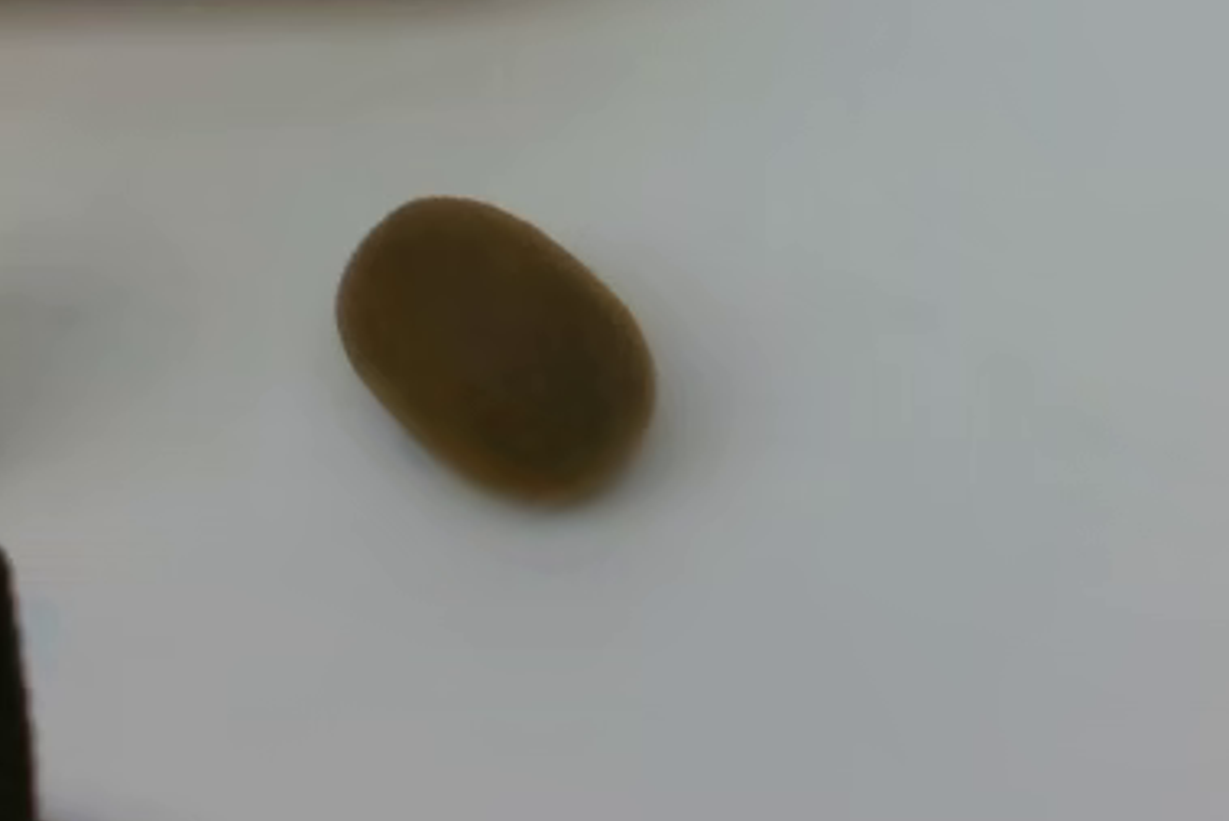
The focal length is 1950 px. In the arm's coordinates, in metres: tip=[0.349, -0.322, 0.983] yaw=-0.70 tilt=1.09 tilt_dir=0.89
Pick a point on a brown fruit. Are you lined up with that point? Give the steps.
Brown fruit: pixel (497, 345)
Where the gripper would land if lowered vertically: below the picture
Error right in the picture: about -0.045 m
Error up in the picture: about 0.186 m
Picture right, in the arm's axes = (cos(yaw), sin(yaw)) = (cos(-0.70), sin(-0.70)) = (0.765, -0.644)
Picture up, in the arm's axes = (-sin(yaw), cos(yaw)) = (0.644, 0.765)
Move = error right * picture right + error up * picture up = -0.045 * (0.765, -0.644) + 0.186 * (0.644, 0.765) = (0.085, 0.171) m
Target = tip + move = (0.349, -0.322) + (0.085, 0.171) = (0.434, -0.151) m
Length of the move = sqrt(0.085^2 + 0.171^2) = 0.191 m
Lined up (within 0.02 m)? 0.191 >= 0.02, so no
